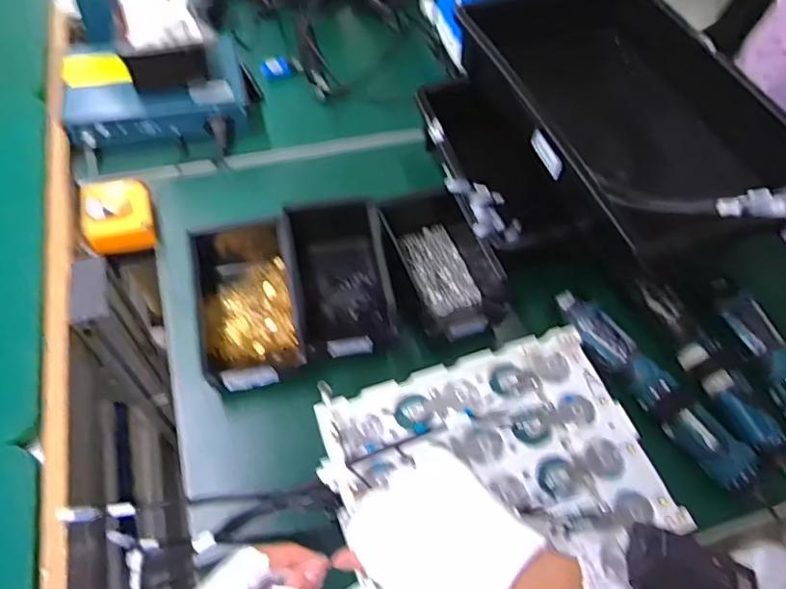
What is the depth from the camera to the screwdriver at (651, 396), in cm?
63.6
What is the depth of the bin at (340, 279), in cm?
66.9
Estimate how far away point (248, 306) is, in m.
0.606
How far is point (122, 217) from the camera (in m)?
0.692
